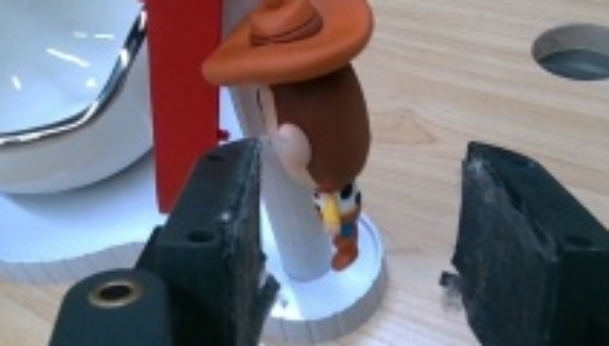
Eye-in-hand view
<question>i need the depth for pixel (154, 12)
Measure in millimetres.</question>
<answer>136</answer>
<question>If I'm looking through this camera, how far away is pixel (12, 200)? Measure in millimetres.</question>
<answer>295</answer>
<question>From this vantage point, how far off is pixel (194, 113)? Measure in millimetres.</question>
<answer>147</answer>
<question>Find the depth of pixel (307, 200). Measure in millimetres.</question>
<answer>204</answer>
<question>Kindly provide the distance between pixel (284, 33) and pixel (154, 12). Measure in millimetres.</question>
<answer>30</answer>
<question>Is pixel (342, 47) or pixel (529, 148) the nearer one?</question>
<answer>pixel (342, 47)</answer>
